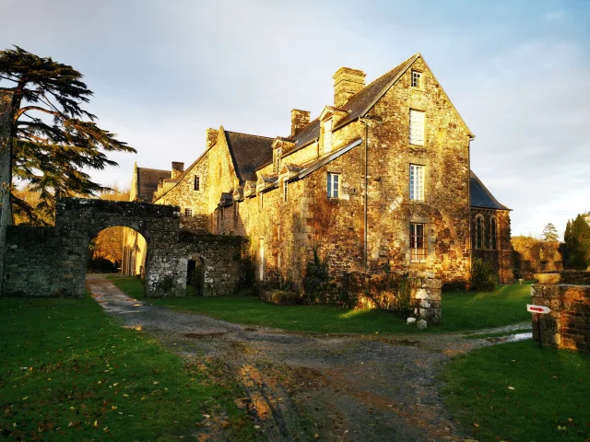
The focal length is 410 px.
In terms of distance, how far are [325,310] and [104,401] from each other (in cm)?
1051

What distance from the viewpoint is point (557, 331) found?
934 centimetres

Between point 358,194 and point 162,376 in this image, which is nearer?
point 162,376

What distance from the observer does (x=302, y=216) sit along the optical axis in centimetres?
1842

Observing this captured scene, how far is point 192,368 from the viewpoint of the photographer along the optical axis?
309 inches

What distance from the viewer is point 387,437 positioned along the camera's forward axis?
16.9ft

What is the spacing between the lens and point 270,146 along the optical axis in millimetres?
35938

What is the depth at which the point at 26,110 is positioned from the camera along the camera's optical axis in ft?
66.4

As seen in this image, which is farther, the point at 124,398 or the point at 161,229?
the point at 161,229

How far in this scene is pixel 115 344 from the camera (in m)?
9.51

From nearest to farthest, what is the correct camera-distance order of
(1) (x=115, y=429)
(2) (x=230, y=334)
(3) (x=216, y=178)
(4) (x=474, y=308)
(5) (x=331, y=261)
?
(1) (x=115, y=429)
(2) (x=230, y=334)
(4) (x=474, y=308)
(5) (x=331, y=261)
(3) (x=216, y=178)

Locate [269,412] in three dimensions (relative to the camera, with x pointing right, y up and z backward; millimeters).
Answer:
(-364, -2762, -5832)

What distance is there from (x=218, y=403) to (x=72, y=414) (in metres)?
1.95

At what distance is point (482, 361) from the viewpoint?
8.57 meters

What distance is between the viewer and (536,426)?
17.7 feet

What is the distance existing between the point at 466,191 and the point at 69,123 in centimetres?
2176

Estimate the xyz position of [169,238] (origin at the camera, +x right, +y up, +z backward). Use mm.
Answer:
(-6521, -884, -21031)

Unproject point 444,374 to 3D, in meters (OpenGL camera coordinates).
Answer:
(2.89, -2.97, -7.84)

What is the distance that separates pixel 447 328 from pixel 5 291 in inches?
717

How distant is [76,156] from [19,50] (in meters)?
5.28

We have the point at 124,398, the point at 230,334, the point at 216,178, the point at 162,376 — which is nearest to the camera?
the point at 124,398

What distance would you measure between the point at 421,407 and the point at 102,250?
155 feet
